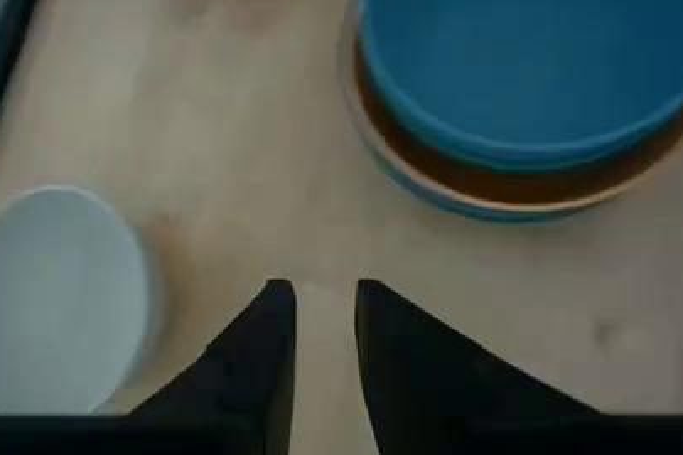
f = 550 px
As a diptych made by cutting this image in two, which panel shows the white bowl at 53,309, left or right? left
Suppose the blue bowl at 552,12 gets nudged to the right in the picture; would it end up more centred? no
